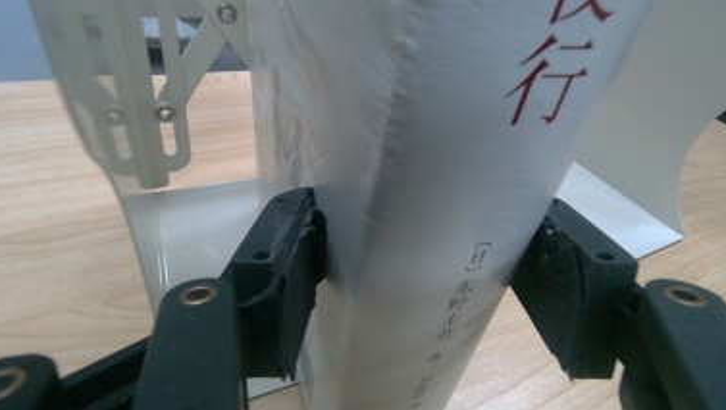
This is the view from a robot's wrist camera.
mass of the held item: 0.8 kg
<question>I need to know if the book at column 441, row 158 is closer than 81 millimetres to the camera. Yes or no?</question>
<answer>yes</answer>
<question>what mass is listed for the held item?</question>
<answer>0.8 kg</answer>
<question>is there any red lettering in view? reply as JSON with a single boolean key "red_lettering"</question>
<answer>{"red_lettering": true}</answer>
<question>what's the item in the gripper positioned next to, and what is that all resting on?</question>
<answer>The book is next to a whitish metal stand with slots, which rests on a wood-grain surface.</answer>
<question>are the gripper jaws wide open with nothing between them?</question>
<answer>No, the jaws are closed on something.</answer>
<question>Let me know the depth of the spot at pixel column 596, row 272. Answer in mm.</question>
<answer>Estimated at 69 millimetres.</answer>
